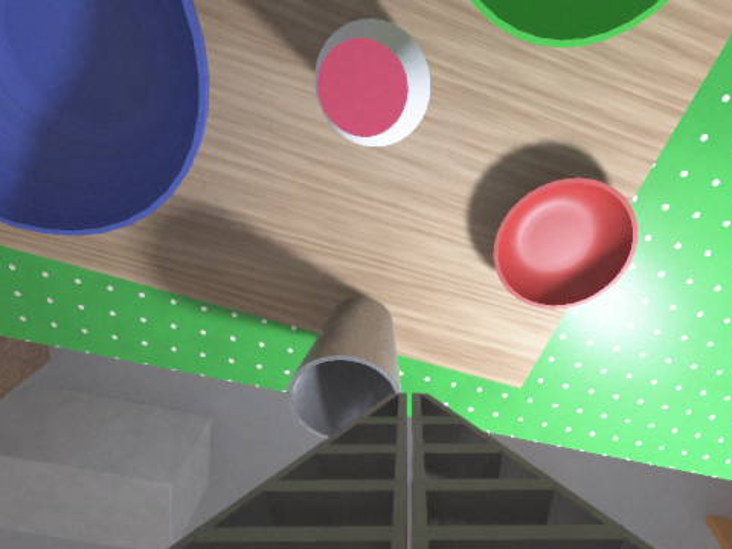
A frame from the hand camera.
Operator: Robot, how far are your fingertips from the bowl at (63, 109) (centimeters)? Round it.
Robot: ~28 centimeters.
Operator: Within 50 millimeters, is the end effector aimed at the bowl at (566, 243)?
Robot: No.
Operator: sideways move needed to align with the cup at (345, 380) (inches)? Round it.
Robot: 2 inches left.
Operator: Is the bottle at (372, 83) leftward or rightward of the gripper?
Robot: Left.
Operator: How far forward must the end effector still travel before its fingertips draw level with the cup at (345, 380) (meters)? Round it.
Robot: ~0.15 meters.
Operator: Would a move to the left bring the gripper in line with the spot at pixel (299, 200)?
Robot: Yes.
